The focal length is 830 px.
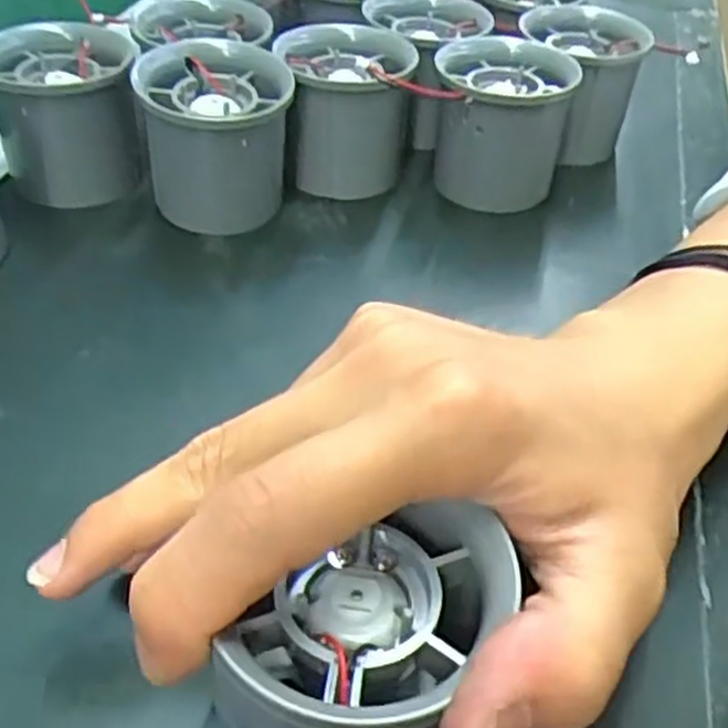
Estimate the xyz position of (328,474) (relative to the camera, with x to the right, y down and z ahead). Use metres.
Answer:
(-0.006, 0.018, 0.136)

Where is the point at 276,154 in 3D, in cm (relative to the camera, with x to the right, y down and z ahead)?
(-3.2, -7.6, 30.2)

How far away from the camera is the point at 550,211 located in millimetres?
344

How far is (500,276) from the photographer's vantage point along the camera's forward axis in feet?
1.034

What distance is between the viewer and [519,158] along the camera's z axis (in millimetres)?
321

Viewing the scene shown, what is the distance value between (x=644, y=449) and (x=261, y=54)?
211 millimetres

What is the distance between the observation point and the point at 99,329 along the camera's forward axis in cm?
27.2

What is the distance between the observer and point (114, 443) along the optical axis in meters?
0.236

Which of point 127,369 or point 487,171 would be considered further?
point 487,171

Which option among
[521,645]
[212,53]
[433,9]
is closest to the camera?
[521,645]

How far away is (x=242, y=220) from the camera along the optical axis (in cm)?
31.4

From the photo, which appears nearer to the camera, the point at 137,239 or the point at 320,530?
the point at 320,530

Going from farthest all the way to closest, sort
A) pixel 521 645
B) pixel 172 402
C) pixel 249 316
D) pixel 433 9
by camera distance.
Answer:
pixel 433 9 > pixel 249 316 > pixel 172 402 > pixel 521 645

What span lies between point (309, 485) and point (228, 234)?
0.197 metres

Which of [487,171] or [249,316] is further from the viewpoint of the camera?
[487,171]

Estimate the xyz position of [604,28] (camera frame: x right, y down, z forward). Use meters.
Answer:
(0.107, -0.150, 0.370)

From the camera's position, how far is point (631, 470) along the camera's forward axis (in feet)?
0.553

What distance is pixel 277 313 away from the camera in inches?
11.11

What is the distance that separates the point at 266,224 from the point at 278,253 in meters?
0.019

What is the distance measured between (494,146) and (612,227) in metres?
0.063

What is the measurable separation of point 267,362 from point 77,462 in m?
0.066

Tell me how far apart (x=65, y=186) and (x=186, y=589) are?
22.7 centimetres

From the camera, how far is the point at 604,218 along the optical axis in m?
0.344
